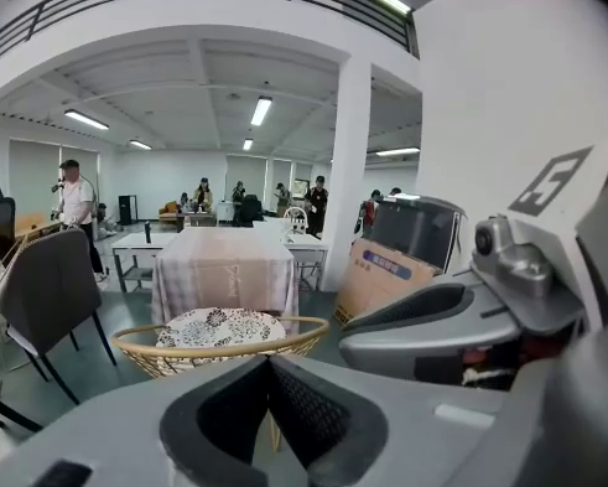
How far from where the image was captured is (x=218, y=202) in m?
5.251

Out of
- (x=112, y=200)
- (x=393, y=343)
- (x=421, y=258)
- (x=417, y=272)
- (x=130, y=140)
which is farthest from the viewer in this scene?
(x=112, y=200)

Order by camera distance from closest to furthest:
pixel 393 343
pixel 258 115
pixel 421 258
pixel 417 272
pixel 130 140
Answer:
1. pixel 393 343
2. pixel 417 272
3. pixel 421 258
4. pixel 258 115
5. pixel 130 140

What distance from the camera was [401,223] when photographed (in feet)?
4.230

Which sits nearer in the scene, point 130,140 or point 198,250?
point 198,250

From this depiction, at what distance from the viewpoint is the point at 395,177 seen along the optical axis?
486.5cm

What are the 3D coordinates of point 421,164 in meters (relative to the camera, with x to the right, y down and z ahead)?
(1.305, -0.875, 1.908)

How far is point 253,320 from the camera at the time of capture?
636mm

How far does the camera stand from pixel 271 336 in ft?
1.813

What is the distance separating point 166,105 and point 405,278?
4336 mm

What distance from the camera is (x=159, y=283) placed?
0.635 meters

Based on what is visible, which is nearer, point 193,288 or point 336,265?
point 193,288

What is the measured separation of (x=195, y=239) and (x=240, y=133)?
4.553 m

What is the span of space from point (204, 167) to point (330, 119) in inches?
146.91

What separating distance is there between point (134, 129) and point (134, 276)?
4132mm

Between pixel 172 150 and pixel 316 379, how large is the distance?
21.144 feet

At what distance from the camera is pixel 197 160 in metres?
4.797

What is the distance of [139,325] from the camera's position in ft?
3.157

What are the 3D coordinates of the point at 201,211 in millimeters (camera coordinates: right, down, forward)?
(-2146, -730, 3576)

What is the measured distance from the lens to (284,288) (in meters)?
0.859

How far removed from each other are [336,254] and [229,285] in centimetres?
126.9

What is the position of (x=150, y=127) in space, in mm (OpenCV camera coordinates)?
(-3461, -2931, 3195)

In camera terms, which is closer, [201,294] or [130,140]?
[201,294]
